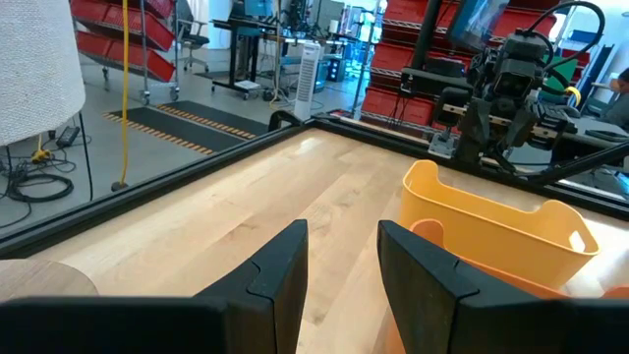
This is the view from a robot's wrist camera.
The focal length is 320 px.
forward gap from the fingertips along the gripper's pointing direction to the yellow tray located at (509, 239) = 0.184 m
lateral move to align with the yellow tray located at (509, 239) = right 0.183 m
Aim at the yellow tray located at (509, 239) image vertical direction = down
